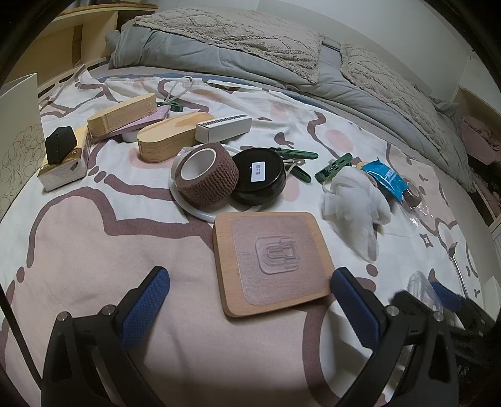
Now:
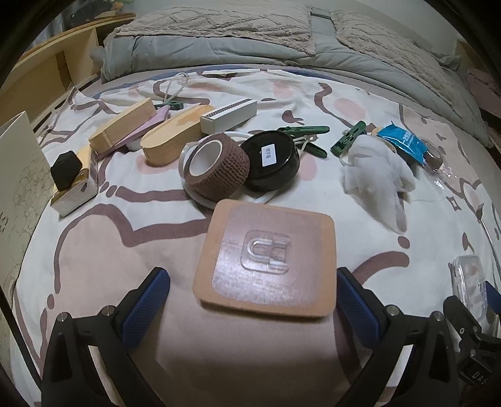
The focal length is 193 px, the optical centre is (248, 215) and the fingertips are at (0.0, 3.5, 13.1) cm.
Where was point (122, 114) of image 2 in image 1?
[124, 103]
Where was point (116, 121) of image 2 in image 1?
[117, 109]
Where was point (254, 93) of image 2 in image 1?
[251, 110]
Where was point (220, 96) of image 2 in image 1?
[220, 107]
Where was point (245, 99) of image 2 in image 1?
[241, 114]
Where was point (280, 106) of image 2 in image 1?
[274, 127]
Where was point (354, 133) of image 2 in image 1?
[340, 163]
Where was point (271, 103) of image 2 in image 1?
[267, 123]
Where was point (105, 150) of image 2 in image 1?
[100, 135]
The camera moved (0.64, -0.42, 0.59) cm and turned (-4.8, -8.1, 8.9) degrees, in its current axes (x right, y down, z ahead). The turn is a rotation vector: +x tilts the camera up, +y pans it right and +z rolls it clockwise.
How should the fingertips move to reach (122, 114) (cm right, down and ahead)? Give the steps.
Same point in image 1: (124, 103)
Lens distortion: too large to triangulate
Estimated depth ≈ 16.4 cm
Right of the camera ≈ -14.5 cm
Down from the camera ≈ -11.6 cm
Offset = (right, down, depth) − fingertips = (-14.5, -11.6, 16.4) − (0.0, 3.5, 13.1) = (-14.5, -15.1, 3.3) cm
Between the fingers? no
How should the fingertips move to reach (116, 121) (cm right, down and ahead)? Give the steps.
Same point in image 1: (117, 109)
Lens distortion: too large to triangulate
Estimated depth ≈ 15.3 cm
Right of the camera ≈ -14.2 cm
Down from the camera ≈ -10.0 cm
Offset = (right, down, depth) − fingertips = (-14.2, -10.0, 15.3) − (0.0, 3.5, 13.1) = (-14.2, -13.5, 2.2) cm
Between the fingers? no
